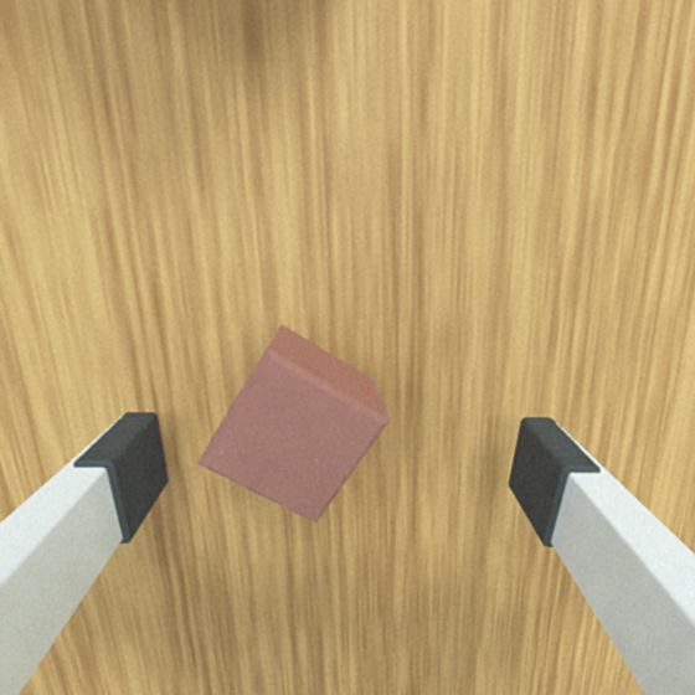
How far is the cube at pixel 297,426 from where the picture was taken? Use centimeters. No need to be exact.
Approximately 9 centimeters.
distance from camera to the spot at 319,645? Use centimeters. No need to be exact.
Estimated at 15 centimeters.
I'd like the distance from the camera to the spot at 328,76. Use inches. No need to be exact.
4 inches, roughly.
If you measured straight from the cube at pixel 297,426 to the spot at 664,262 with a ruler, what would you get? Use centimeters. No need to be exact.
About 12 centimeters apart.
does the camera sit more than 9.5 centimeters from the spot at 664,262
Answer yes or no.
yes
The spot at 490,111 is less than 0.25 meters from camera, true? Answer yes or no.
yes
